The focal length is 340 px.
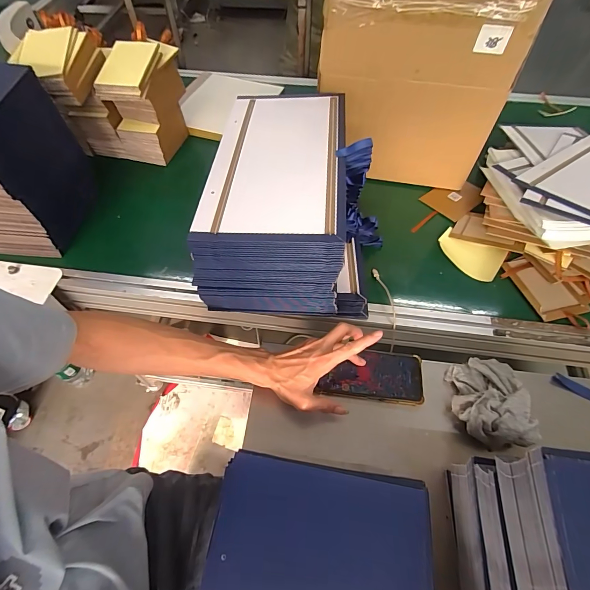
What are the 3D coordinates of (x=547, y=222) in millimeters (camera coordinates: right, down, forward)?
(466, -133, 626)

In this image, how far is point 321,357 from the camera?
474mm

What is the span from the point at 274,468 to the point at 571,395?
0.485 m

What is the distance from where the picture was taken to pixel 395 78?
2.140ft

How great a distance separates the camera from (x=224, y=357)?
18.29 inches

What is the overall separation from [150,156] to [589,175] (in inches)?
43.15

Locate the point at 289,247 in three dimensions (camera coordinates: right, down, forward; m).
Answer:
(-0.007, -0.063, 0.448)

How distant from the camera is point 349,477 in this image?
1.218 feet

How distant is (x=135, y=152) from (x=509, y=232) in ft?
2.910

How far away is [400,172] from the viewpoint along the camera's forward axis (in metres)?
0.811

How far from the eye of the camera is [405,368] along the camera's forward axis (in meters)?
0.536

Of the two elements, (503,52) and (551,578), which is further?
(503,52)

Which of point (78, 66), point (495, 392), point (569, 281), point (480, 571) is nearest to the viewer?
point (480, 571)

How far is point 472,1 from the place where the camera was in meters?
0.529

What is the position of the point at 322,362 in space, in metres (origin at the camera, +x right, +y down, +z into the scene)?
(0.038, 0.094, 0.472)

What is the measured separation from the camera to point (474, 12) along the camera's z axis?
1.766 ft

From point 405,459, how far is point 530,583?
0.194 metres

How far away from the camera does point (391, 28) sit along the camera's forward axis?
1.881 ft

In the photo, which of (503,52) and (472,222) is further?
(472,222)

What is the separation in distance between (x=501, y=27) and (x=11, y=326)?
778mm

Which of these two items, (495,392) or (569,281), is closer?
(495,392)

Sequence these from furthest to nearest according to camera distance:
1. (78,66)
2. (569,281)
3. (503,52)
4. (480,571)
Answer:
(78,66)
(569,281)
(503,52)
(480,571)

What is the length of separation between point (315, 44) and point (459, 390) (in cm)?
246.7
